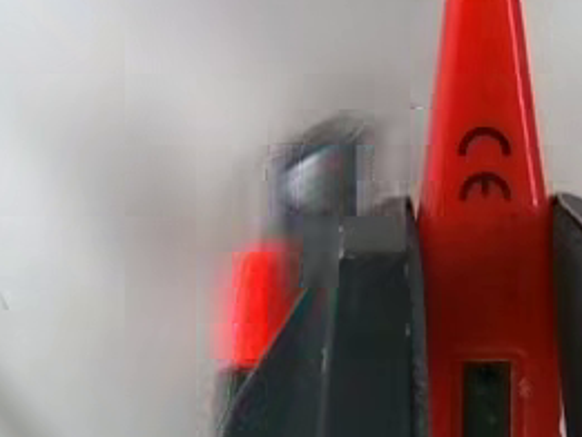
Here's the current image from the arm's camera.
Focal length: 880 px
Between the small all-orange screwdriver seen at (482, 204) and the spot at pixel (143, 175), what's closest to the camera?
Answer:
It's the small all-orange screwdriver seen at (482, 204).
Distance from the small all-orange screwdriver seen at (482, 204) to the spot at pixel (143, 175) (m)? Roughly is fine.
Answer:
The distance is about 0.08 m.
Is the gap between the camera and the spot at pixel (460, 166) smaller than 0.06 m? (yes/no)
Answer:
no
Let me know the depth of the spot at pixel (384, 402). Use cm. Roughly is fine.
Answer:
The spot at pixel (384, 402) sits about 6 cm away.
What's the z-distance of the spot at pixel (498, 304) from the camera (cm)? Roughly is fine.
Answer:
Maybe 9 cm.
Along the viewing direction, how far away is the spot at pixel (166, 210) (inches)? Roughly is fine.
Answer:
Estimated at 6 in.
